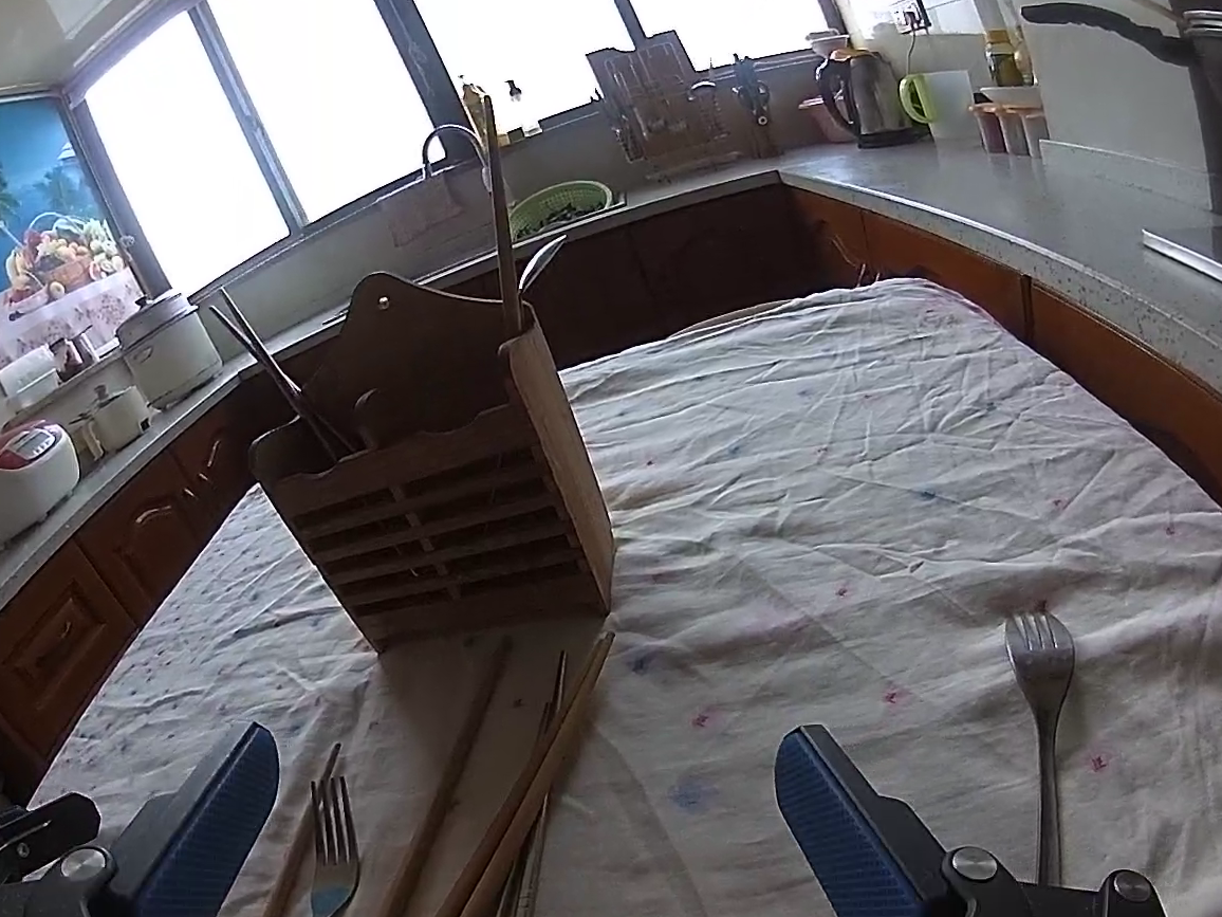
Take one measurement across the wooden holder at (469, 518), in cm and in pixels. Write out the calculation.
Physical size ≈ 19.1 cm
Opposite edges: (358, 287), (478, 628)
Size in pixels = √((478 − 358)² + (628 − 287)²) = 361 px
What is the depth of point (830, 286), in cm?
109.2
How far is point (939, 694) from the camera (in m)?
0.199
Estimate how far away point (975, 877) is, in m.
0.060
